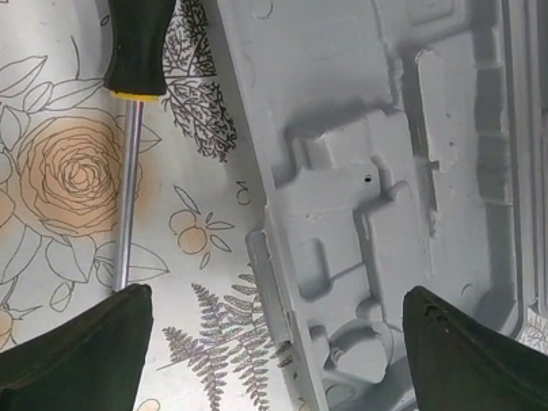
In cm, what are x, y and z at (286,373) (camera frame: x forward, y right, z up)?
(22.2, 0.6, -7.2)

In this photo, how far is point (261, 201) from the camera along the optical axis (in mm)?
184

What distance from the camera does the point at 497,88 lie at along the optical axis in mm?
216

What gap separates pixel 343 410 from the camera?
22.9cm

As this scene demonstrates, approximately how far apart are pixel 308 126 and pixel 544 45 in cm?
12.6

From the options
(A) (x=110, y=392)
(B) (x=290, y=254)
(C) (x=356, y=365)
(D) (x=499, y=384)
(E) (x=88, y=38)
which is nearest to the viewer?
(D) (x=499, y=384)

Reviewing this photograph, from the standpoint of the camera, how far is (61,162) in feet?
0.53

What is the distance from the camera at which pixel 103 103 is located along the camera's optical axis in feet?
0.54

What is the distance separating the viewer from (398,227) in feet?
0.70

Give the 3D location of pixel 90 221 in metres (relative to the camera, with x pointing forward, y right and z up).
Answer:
(0.170, -0.059, -0.005)

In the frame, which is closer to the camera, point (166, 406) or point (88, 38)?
point (88, 38)

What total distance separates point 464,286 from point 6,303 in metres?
0.20

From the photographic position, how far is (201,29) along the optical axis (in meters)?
0.17

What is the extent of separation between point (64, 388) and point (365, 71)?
0.15 m

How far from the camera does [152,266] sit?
0.18 metres

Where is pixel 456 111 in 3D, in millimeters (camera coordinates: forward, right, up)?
(212, 74, 38)

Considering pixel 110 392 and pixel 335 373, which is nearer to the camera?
pixel 110 392

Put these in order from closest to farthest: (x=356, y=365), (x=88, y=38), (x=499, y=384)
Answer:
(x=499, y=384) < (x=88, y=38) < (x=356, y=365)

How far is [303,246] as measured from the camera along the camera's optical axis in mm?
194

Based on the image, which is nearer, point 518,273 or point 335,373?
point 335,373

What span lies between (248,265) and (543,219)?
147mm

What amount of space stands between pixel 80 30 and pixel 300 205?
0.291 ft

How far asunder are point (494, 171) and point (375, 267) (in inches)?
2.78
